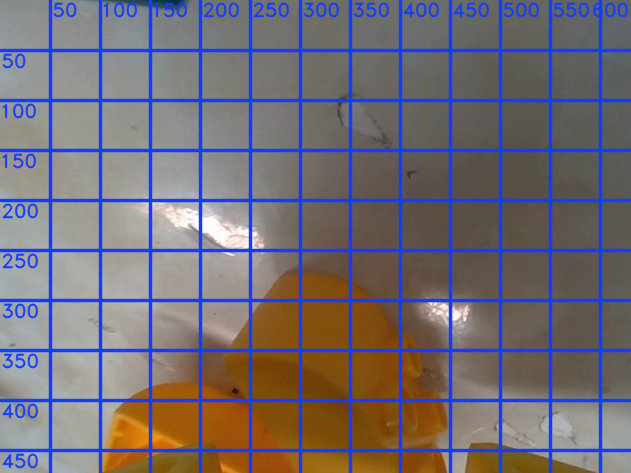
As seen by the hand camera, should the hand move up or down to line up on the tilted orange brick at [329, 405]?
up
